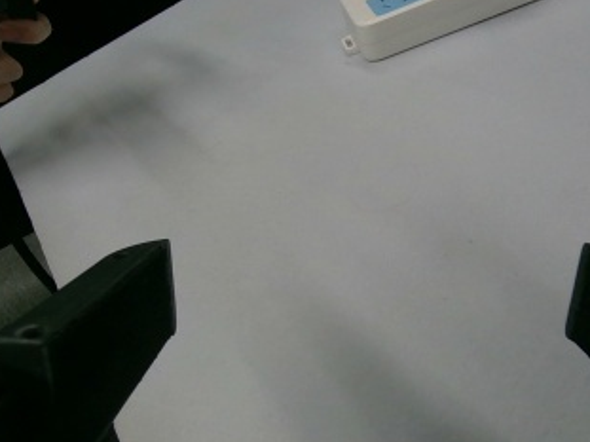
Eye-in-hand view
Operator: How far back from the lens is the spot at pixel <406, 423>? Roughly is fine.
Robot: 14 cm
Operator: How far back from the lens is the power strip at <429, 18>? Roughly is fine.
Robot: 27 cm
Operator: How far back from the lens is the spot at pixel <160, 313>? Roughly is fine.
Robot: 9 cm
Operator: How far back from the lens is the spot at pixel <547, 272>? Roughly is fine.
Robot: 15 cm
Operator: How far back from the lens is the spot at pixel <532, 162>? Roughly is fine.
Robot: 19 cm
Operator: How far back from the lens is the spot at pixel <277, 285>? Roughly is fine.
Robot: 20 cm
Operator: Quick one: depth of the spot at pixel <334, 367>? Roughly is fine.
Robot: 16 cm
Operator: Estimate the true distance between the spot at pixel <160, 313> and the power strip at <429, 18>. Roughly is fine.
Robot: 27 cm
